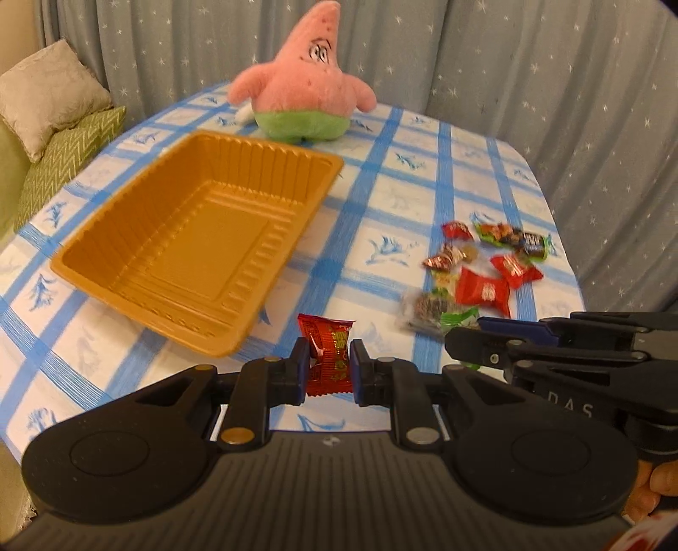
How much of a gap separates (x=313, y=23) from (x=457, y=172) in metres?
0.341

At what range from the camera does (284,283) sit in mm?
303

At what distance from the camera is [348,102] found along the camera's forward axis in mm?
446

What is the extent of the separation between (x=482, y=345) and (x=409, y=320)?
0.121 m

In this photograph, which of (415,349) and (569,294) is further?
(569,294)

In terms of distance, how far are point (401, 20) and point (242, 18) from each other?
409 millimetres

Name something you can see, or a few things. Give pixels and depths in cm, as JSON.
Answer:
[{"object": "orange plastic tray", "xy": [106, 271], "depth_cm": 26.5}, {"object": "red snack packet", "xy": [328, 354], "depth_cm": 14.6}, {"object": "blue-and-white checked tablecloth", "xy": [382, 203], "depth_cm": 39.9}, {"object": "star-dotted grey curtain", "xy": [530, 54], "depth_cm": 49.3}, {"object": "pink star-shaped plush toy", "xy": [303, 80], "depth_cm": 39.1}]

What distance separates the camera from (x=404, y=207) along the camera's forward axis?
0.399 metres

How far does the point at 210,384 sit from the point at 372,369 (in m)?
0.053

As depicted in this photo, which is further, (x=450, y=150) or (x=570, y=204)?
(x=570, y=204)

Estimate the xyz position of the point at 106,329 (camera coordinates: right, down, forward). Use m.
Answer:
(-0.211, 0.058, 0.240)

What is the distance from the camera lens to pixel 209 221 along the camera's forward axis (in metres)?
0.350

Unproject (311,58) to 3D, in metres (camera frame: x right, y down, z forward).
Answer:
(-0.029, -0.314, 0.396)

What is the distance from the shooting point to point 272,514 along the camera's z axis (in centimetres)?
3.9

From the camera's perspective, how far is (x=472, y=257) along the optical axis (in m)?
0.342

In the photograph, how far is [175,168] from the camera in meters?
0.340

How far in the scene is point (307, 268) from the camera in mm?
319

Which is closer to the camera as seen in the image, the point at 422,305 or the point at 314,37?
the point at 422,305
